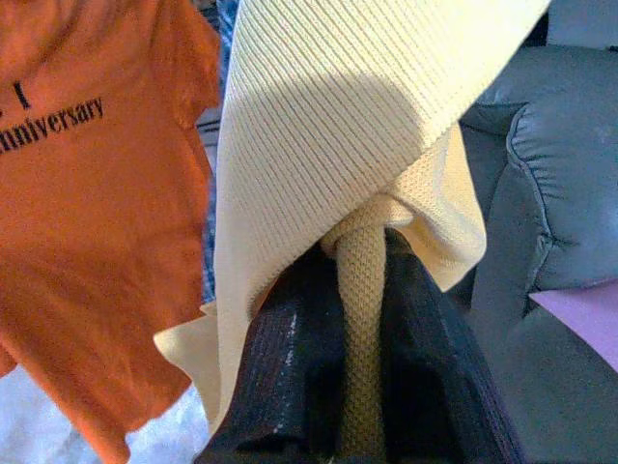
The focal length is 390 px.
[request] Can you tell how far point column 121, row 382 is from the camera?
1: 21.3 inches
2: 32.1 inches
[reply] 1
[request] How far back from the lens is point column 40, row 193?
1: 32.5 inches
2: 66.1 inches
3: 7.9 inches
4: 16.0 inches
[reply] 4
[request] Please estimate how far point column 235, row 165 lies from point column 121, row 382.
1: 45.5 inches
2: 11.2 inches
3: 91.7 inches
4: 22.6 inches
[reply] 4
[request] depth from camera for point column 374, row 244
1: 1.3 inches
2: 5.6 inches
3: 2.7 inches
4: 11.8 inches
[reply] 3
[request] between point column 533, row 272 and point column 235, row 165 which is further from camera
1: point column 533, row 272
2: point column 235, row 165
[reply] 1
[request] What's the camera's distance to point column 171, row 54?
1: 10.3 inches
2: 36.3 inches
3: 68.2 inches
4: 19.3 inches
[reply] 4
[request] Find the distance between point column 407, row 151 and the camera.
1: 3.6 inches
2: 1.6 inches
3: 2.4 inches
4: 5.3 inches
[reply] 3
